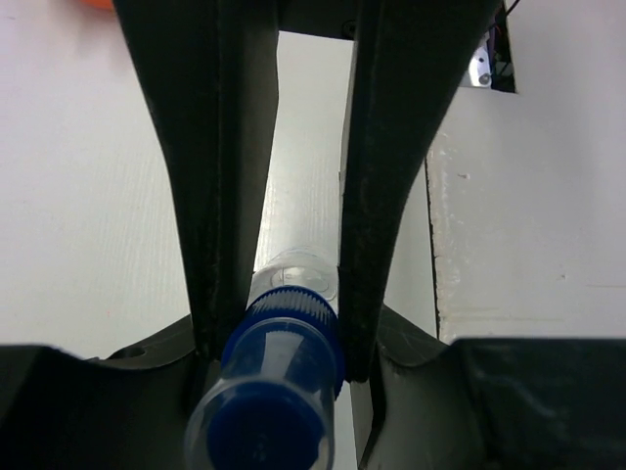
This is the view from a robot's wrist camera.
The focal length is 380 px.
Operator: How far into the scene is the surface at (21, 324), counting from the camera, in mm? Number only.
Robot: 352
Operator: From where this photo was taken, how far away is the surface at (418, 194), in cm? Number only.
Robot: 43.4
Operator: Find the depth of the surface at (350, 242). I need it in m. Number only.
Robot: 0.065
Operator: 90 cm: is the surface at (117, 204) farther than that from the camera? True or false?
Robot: false
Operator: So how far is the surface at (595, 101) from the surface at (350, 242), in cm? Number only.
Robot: 59.4
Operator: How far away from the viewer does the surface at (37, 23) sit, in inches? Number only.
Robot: 17.0
